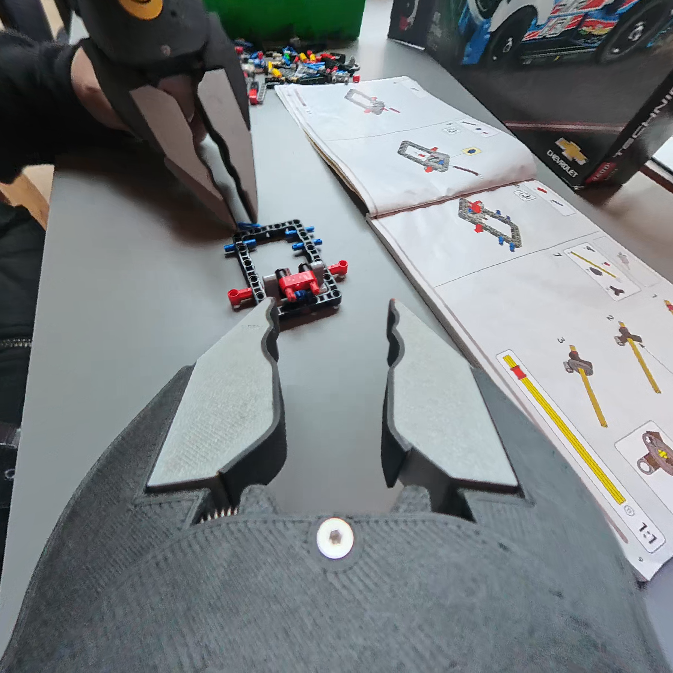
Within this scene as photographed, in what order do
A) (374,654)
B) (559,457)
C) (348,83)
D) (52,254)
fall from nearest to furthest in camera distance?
(374,654) < (559,457) < (52,254) < (348,83)

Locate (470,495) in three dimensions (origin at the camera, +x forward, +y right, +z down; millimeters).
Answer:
(61, 27, 32)

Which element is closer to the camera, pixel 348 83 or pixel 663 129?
pixel 663 129

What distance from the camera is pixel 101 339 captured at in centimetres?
18.6

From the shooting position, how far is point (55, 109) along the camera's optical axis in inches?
9.63

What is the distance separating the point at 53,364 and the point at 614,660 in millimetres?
244

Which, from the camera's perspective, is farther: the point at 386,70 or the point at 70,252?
the point at 386,70

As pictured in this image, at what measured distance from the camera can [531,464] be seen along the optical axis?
6.6 centimetres

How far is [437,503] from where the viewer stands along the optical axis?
0.221 ft

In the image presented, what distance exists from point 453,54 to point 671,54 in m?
0.292

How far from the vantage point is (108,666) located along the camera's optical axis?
0.126 feet

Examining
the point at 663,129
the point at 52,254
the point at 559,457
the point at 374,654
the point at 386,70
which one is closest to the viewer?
the point at 374,654

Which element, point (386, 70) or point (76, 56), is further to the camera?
point (386, 70)

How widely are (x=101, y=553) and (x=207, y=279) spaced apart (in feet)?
0.620

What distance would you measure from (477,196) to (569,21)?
0.628ft

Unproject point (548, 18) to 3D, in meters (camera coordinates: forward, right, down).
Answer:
(0.302, 0.215, -0.323)

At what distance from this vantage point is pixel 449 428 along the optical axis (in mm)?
74

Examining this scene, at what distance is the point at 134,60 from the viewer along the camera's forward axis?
0.185 meters

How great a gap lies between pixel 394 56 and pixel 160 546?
0.632 meters

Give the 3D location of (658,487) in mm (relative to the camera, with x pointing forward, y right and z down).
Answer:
(162, 169, 79)

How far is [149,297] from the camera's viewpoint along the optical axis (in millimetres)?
204

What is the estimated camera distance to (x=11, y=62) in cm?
22.8

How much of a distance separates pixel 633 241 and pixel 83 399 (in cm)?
43.7
